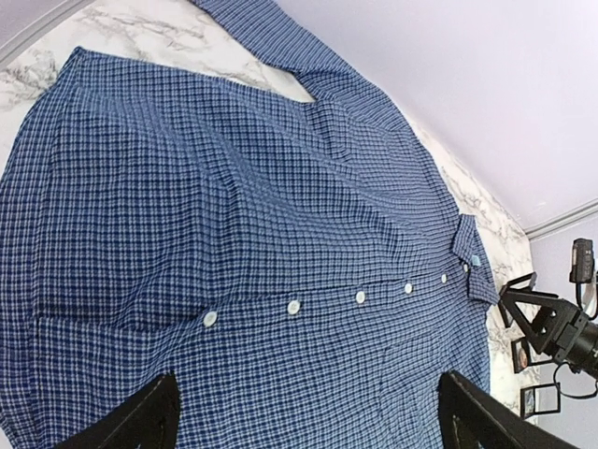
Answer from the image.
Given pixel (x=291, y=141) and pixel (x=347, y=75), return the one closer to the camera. pixel (x=291, y=141)
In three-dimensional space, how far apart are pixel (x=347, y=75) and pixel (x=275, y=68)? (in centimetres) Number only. 11.6
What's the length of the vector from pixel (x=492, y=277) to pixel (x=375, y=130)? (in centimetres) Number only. 37.5
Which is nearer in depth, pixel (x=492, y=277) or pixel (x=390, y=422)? pixel (x=390, y=422)
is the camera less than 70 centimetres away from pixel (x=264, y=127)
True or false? true
